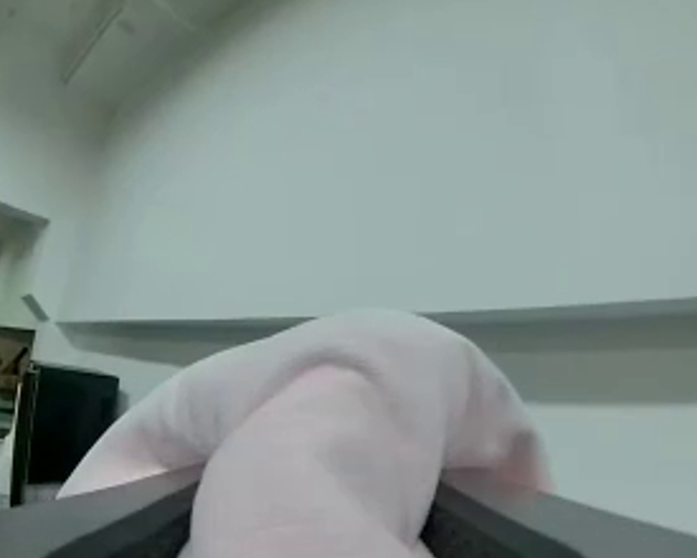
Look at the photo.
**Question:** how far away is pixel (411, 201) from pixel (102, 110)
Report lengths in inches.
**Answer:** Looks like 109.3 inches.

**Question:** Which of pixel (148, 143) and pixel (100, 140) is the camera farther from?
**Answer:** That's pixel (100, 140).

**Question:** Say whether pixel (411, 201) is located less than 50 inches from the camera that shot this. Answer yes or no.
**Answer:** yes

